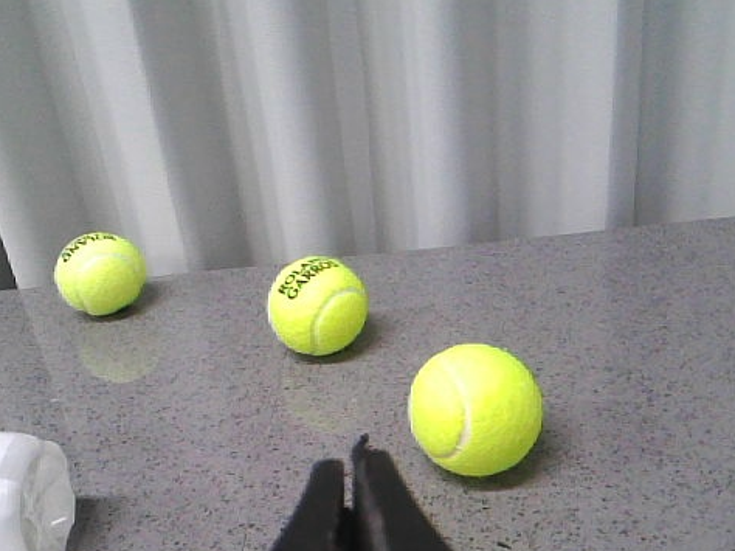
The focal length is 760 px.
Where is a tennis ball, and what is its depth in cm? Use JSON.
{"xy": [473, 395], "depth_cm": 36.5}
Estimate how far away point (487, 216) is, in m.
0.70
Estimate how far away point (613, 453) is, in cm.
39.8
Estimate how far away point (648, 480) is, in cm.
37.7
